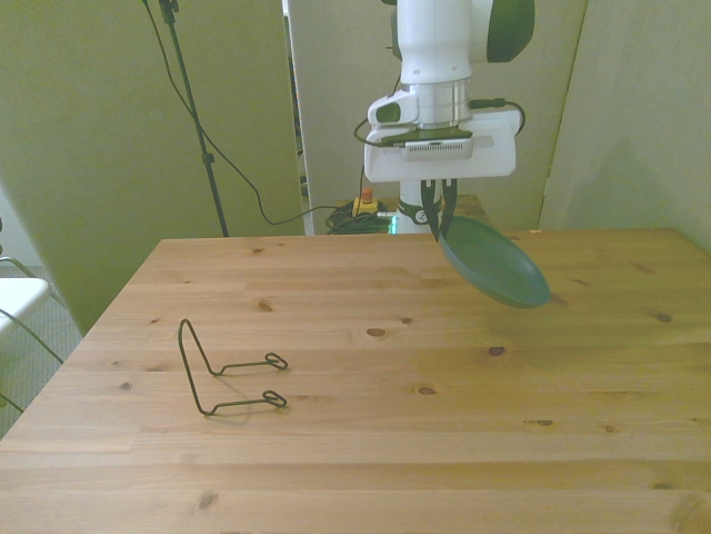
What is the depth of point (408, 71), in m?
0.517
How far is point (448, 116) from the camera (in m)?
0.521
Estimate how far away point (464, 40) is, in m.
0.491
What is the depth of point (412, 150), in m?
0.571
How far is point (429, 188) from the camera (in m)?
0.600
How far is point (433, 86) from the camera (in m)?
0.504
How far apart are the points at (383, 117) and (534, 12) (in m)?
0.228
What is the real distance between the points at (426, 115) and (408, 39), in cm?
8.5
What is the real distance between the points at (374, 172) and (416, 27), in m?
0.182
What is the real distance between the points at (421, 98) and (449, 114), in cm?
3.8
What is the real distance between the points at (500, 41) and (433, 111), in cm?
13.6
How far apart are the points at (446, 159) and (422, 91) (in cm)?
9.6
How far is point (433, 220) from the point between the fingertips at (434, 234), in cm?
2.9
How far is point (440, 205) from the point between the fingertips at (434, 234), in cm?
5.2
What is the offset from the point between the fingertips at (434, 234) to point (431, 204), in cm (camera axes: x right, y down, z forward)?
-1.1, -4.0, -3.4
